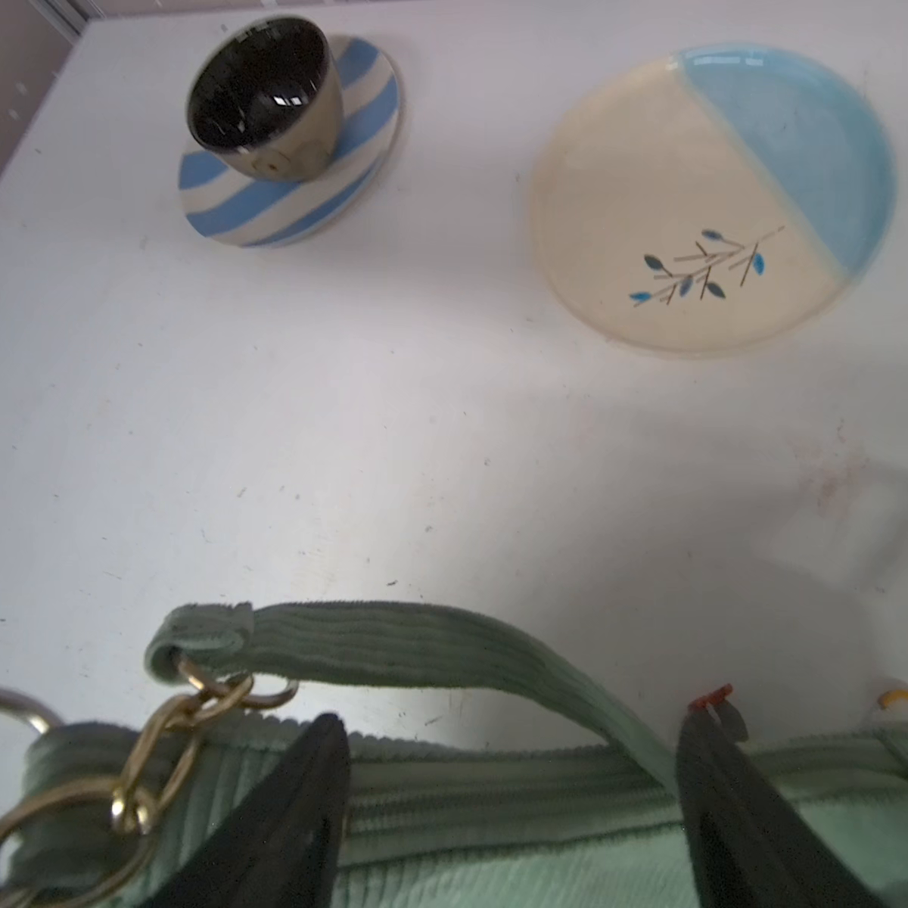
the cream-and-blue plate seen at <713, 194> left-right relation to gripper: right
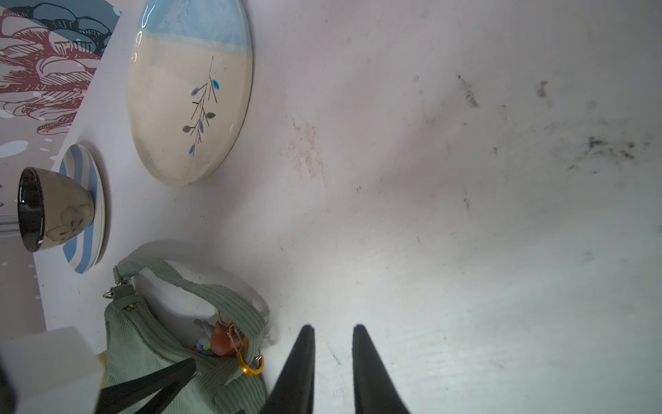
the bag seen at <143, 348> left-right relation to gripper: left
